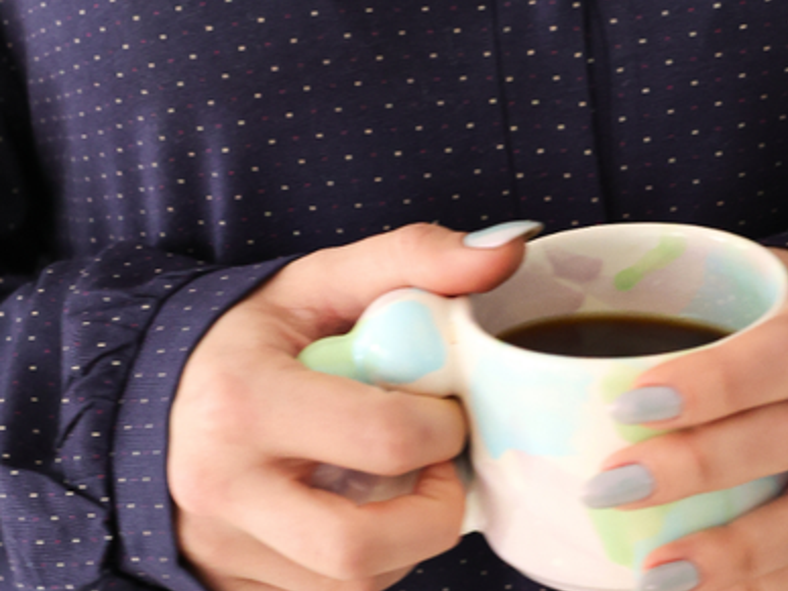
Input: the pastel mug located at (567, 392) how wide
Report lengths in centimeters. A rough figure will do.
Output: I'd say 7 centimeters.
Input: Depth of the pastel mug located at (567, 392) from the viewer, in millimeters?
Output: Approximately 417 millimeters.
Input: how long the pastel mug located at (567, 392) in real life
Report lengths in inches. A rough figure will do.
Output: My estimate is 4 inches.
